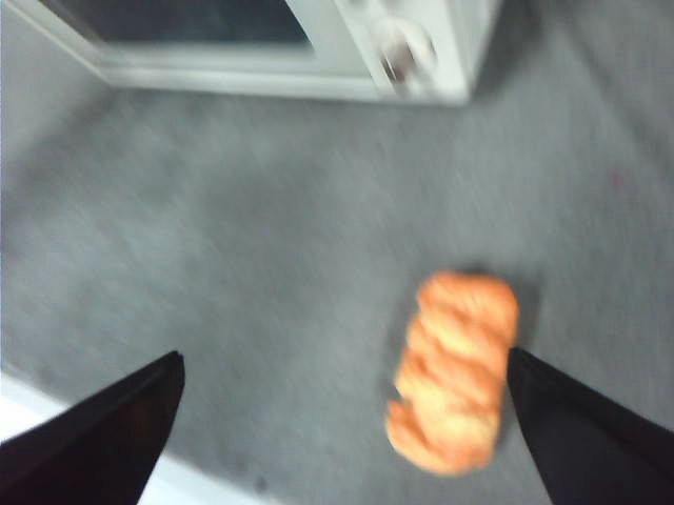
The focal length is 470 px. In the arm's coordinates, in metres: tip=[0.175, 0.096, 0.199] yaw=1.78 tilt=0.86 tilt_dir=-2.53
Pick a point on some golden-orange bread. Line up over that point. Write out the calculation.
Golden-orange bread: pixel (455, 371)
Where the gripper would land: (461, 409)
Error right in the image ≈ -0.001 m
Error up in the image ≈ 0.019 m
Image right, in the arm's axes = (cos(yaw), sin(yaw)) = (cos(1.78), sin(1.78)) = (-0.208, 0.978)
Image up, in the arm's axes = (-sin(yaw), cos(yaw)) = (-0.978, -0.208)
Move = error right · image right + error up · image up = -0.001 · (-0.208, 0.978) + 0.019 · (-0.978, -0.208) = (-0.018, -0.005) m
Goal = tip + move = (0.175, 0.096) + (-0.018, -0.005) = (0.157, 0.091) m
Length of the move = √((-0.018)² + (-0.005)²) = 0.019 m
Already lined up (within 0.02 m)? 0.019 < 0.02, so yes
